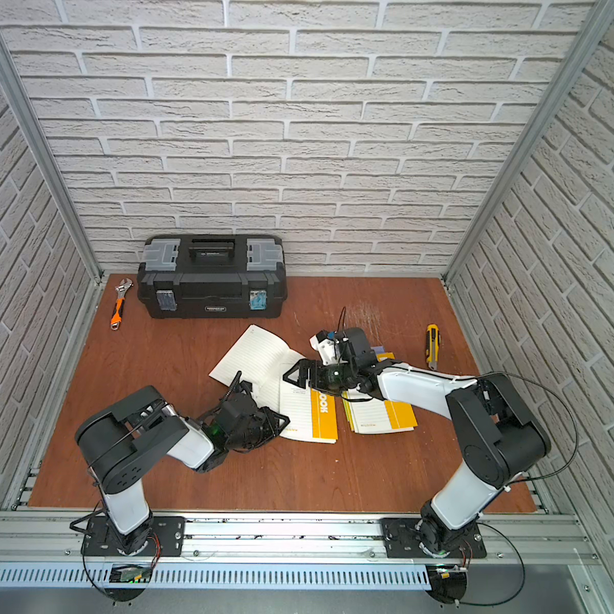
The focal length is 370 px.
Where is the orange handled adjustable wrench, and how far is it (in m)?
(117, 313), 1.109 m
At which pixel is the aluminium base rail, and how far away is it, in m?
(232, 564), 0.731 m
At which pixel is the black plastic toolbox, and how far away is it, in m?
(180, 276), 0.980 m
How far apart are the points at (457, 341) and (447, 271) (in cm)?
28.4
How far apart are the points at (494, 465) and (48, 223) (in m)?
1.09
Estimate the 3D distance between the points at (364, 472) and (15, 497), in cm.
79.9
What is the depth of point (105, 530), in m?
0.76
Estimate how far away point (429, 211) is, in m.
1.09
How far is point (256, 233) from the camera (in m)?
1.15
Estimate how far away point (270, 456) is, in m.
0.86
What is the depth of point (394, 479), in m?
0.83
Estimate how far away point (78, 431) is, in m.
0.49
